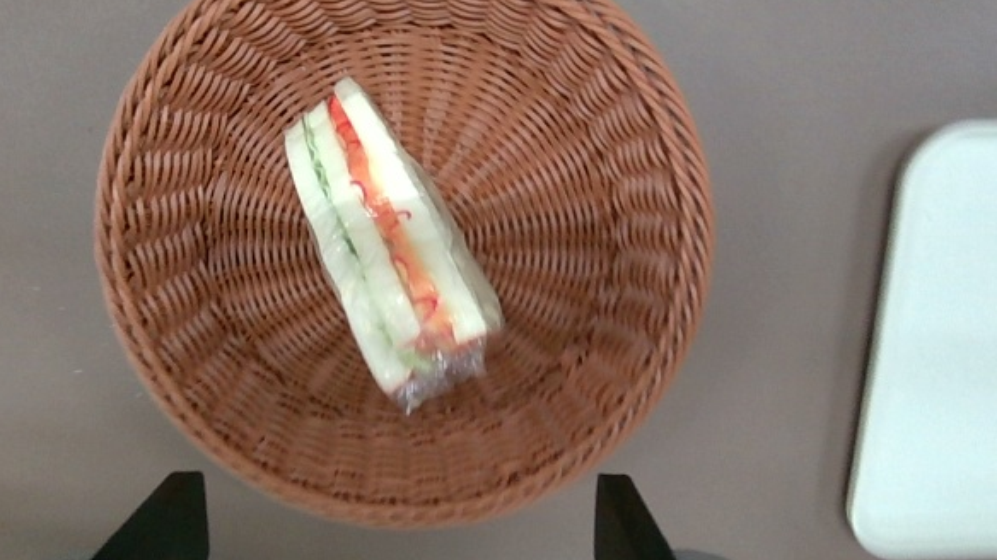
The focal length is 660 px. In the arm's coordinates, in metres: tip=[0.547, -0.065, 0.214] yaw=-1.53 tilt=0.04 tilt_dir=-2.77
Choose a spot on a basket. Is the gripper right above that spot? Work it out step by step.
Basket: pixel (531, 99)
Spot straight below the gripper: (418, 366)
Error right in the picture ≈ 0.056 m
Error up in the picture ≈ 0.100 m
Picture right, in the arm's axes = (cos(yaw), sin(yaw)) = (cos(-1.53), sin(-1.53)) = (0.041, -0.999)
Picture up, in the arm's axes = (-sin(yaw), cos(yaw)) = (0.999, 0.041)
Move = error right · picture right + error up · picture up = 0.056 · (0.041, -0.999) + 0.100 · (0.999, 0.041) = (0.102, -0.052) m
Target = tip + move = (0.547, -0.065) + (0.102, -0.052) = (0.649, -0.117) m
Distance to move = √(0.102² + (-0.052)²) = 0.114 m
Lined up (within 0.02 m)? 0.114 ≥ 0.02, so no
